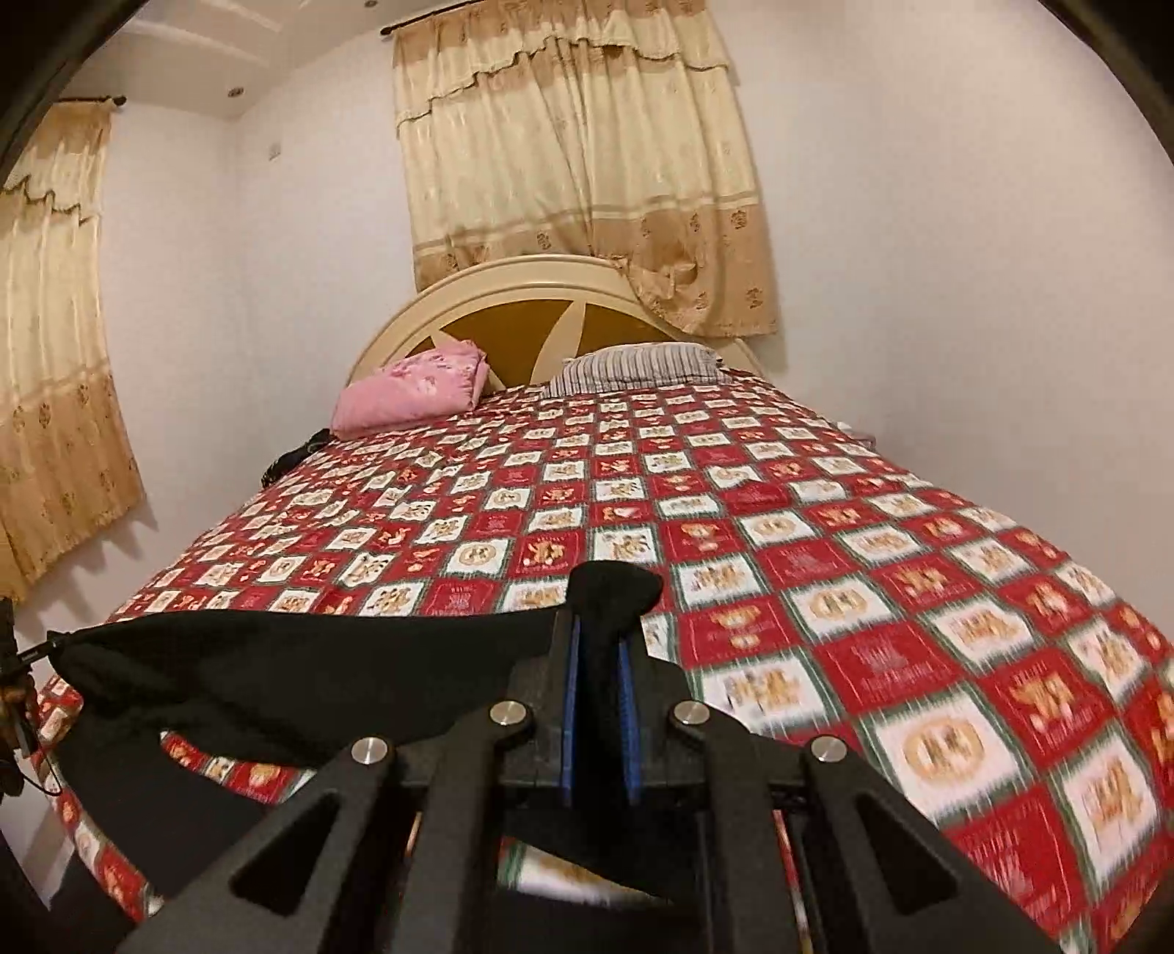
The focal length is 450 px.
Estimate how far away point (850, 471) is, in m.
0.637
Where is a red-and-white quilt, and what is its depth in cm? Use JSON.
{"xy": [837, 594], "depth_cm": 35.6}
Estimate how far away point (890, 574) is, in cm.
35.9
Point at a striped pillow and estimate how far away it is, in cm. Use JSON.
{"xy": [662, 362], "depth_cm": 141.3}
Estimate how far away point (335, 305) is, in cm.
170.9
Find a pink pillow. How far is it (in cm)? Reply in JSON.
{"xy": [430, 385], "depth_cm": 145.2}
